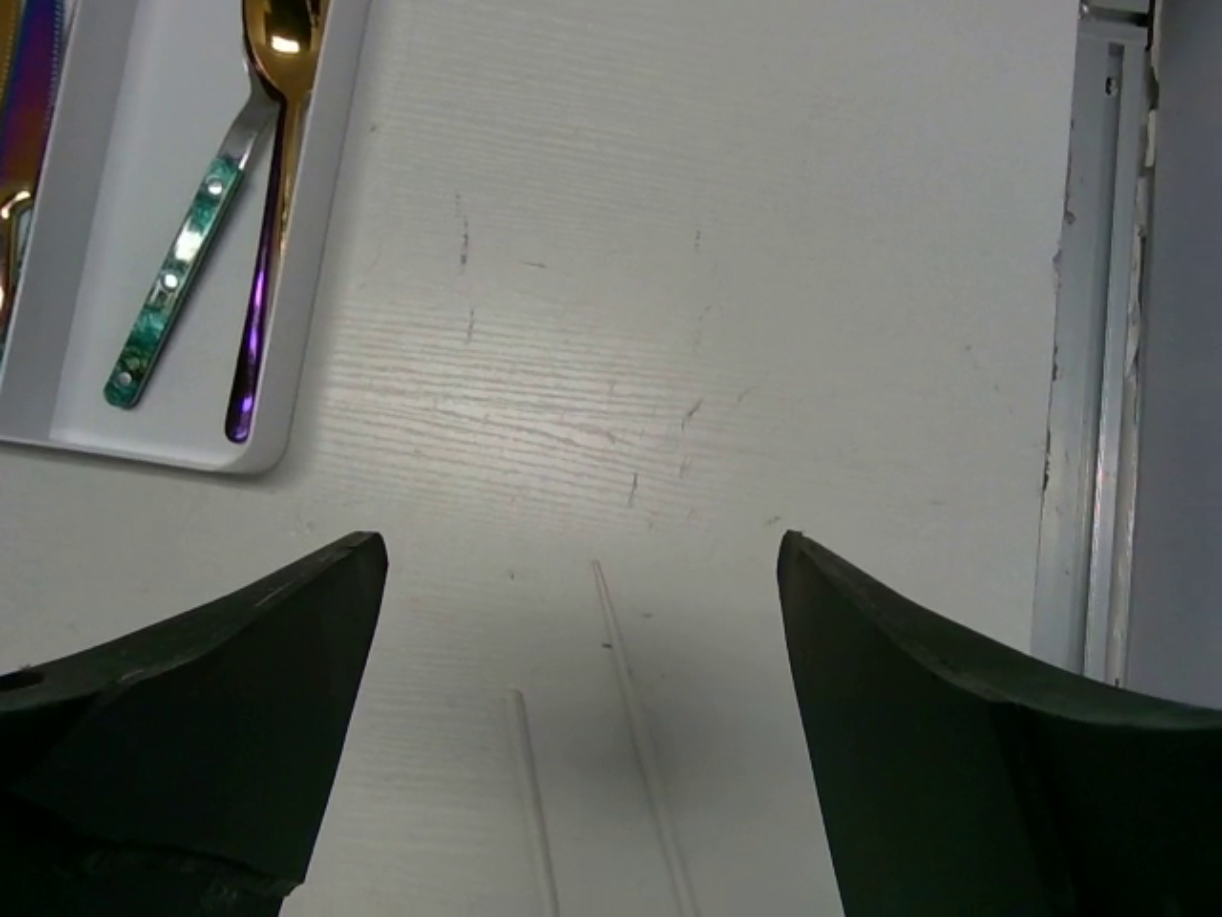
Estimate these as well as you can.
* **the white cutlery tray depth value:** 332 millimeters.
